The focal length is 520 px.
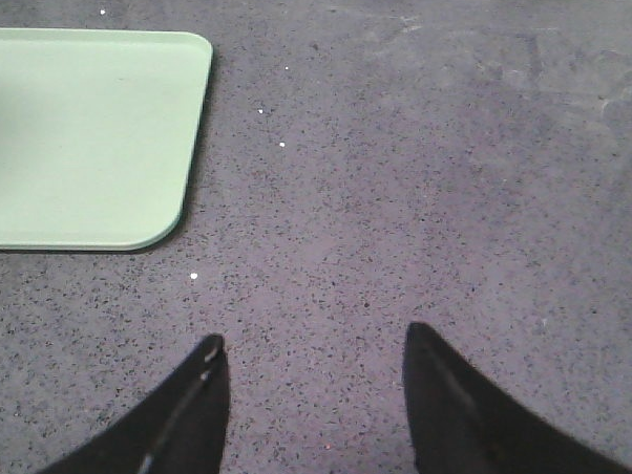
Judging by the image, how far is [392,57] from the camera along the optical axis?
0.516m

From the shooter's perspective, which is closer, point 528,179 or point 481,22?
point 528,179

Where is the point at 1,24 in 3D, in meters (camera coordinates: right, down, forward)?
(-0.325, -0.220, 0.531)

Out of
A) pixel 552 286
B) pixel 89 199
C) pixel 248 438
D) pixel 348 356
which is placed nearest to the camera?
pixel 248 438

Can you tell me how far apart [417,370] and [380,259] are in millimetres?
262

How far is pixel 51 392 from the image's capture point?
0.297 metres

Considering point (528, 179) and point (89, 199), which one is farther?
point (528, 179)

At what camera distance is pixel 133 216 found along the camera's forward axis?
375mm

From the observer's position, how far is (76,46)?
50.5cm

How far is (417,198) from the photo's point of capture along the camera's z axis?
398 mm

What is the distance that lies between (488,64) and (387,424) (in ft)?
1.227

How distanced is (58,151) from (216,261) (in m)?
0.173

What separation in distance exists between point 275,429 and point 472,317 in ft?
0.469

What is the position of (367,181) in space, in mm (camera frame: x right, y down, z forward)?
(41, -44, 408)

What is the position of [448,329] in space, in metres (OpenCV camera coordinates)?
(0.084, 0.059, 0.330)

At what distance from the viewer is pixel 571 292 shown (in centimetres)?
35.0

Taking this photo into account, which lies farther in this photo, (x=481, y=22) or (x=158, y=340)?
(x=481, y=22)

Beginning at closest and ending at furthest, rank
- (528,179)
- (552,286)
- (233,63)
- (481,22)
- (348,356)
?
(348,356)
(552,286)
(528,179)
(233,63)
(481,22)

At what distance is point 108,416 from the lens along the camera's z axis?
0.950ft

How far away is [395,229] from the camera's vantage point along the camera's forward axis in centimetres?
37.9

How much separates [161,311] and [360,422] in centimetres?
14.1

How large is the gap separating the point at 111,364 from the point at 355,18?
1.420ft

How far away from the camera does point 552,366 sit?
12.47 inches
